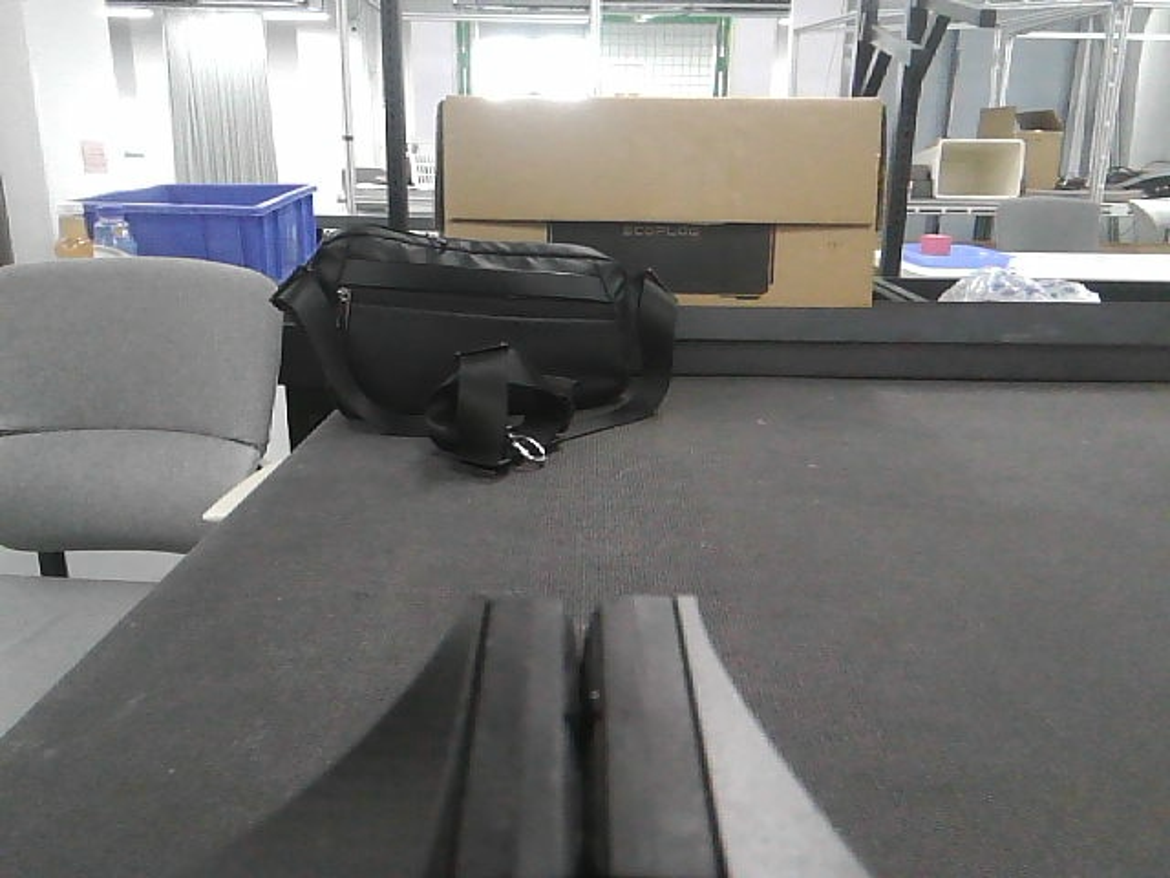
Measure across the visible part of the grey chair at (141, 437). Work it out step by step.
True span ≈ 39.2 cm
Edge pixels: (141, 258), (141, 549)
Apparent span = 549 − 258 = 291 px
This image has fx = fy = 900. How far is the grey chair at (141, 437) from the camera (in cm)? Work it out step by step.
Depth = focal length × true span ÷ apparent span = 900 × 39.2 ÷ 291 = 121.2 cm
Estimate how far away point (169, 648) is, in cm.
44.8
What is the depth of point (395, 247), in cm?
80.5
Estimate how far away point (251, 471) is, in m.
1.172
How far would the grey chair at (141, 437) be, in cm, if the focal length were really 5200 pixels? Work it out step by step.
Depth = focal length × true span ÷ apparent span = 5200 × 39.2 ÷ 291 = 700.5 cm
